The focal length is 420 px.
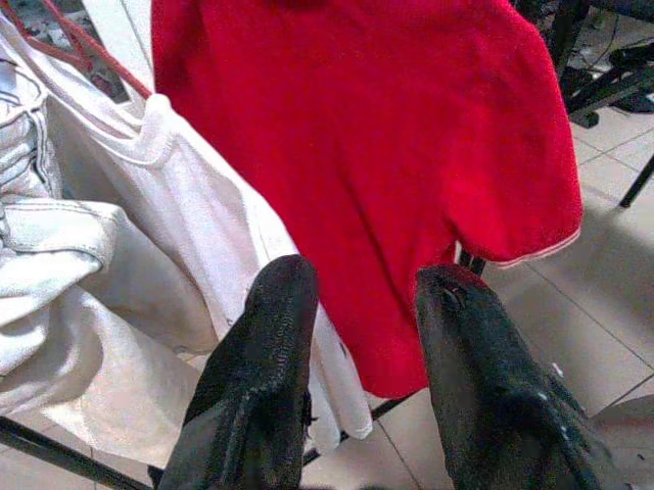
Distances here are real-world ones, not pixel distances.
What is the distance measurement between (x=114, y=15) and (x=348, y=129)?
61.1cm

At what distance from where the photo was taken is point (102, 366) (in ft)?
0.951

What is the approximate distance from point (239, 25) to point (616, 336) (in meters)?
0.964

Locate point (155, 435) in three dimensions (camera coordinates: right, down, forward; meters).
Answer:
(-0.144, 0.156, 0.338)

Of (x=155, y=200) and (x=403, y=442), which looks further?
(x=403, y=442)

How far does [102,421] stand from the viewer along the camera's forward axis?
12.77 inches

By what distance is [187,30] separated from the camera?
362 mm

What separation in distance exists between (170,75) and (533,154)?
33.1 centimetres

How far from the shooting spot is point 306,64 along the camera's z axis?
1.157 feet

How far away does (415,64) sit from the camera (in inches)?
12.68

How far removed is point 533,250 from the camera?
0.339 m

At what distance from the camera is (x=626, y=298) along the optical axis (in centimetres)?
94.7

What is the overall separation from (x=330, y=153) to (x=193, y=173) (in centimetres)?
17.9

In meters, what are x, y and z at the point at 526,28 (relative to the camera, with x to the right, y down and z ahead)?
(0.131, -0.147, 0.281)

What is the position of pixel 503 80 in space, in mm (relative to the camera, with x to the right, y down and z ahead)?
(125, -121, 305)

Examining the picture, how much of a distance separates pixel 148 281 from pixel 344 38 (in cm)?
24.5

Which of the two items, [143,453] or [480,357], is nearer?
[480,357]

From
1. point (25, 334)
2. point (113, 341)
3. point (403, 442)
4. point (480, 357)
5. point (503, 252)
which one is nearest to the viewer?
point (480, 357)

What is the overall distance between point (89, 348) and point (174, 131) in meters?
0.153

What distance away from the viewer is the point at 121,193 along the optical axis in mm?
314

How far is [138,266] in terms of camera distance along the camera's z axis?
0.308 meters

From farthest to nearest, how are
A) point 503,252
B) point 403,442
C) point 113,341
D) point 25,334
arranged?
point 403,442 → point 503,252 → point 113,341 → point 25,334
